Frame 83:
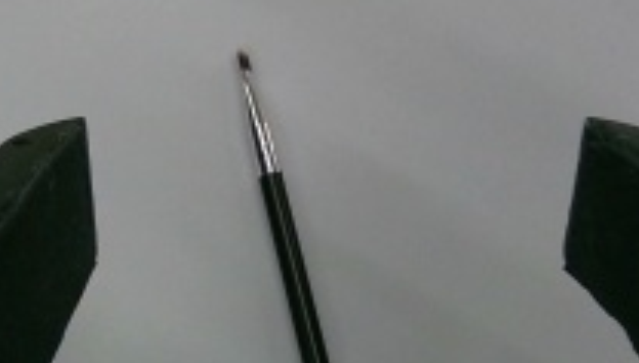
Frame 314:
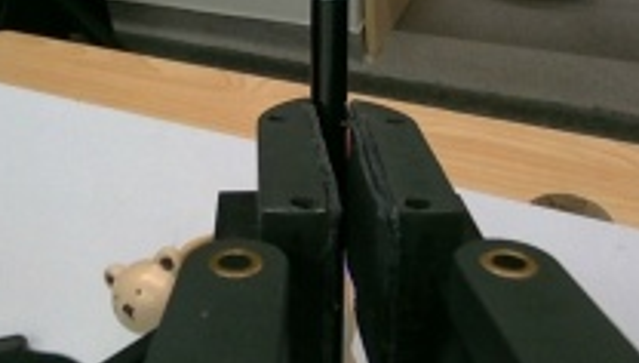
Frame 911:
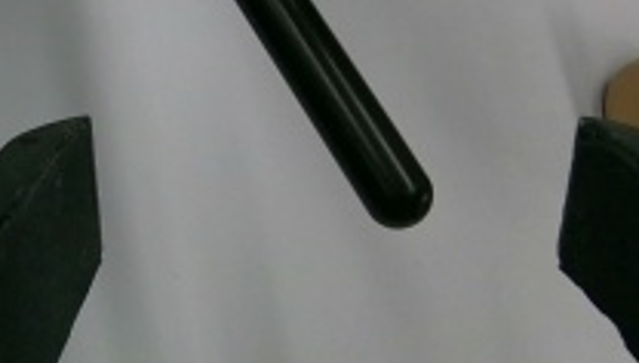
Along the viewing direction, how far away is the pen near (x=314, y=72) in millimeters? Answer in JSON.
{"result_mm": 115}
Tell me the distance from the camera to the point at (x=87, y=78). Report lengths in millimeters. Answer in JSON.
{"result_mm": 194}
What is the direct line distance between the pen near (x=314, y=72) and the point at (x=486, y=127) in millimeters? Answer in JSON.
{"result_mm": 162}
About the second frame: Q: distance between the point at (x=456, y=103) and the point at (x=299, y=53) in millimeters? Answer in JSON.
{"result_mm": 412}
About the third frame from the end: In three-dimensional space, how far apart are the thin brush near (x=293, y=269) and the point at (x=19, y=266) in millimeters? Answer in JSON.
{"result_mm": 91}
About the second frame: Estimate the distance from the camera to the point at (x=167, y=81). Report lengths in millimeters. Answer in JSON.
{"result_mm": 538}
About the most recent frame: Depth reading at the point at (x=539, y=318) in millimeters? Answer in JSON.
{"result_mm": 260}
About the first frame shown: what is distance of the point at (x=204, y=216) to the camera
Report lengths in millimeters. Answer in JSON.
{"result_mm": 163}
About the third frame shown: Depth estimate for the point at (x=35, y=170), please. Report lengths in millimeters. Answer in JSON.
{"result_mm": 80}
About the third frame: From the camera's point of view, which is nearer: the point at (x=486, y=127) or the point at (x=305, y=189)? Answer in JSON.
{"result": "point at (x=305, y=189)"}
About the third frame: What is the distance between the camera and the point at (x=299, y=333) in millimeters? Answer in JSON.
{"result_mm": 214}
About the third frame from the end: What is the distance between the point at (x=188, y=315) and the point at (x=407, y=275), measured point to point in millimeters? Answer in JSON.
{"result_mm": 52}
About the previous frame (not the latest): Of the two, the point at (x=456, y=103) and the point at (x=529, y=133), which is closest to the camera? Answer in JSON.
{"result": "point at (x=529, y=133)"}
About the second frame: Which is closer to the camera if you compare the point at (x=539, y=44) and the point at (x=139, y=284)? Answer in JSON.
{"result": "point at (x=139, y=284)"}
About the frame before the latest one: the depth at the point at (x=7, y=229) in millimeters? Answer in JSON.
{"result_mm": 396}
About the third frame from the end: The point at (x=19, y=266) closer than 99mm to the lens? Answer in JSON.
{"result": true}
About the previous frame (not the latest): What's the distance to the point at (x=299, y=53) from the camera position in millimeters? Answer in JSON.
{"result_mm": 1662}
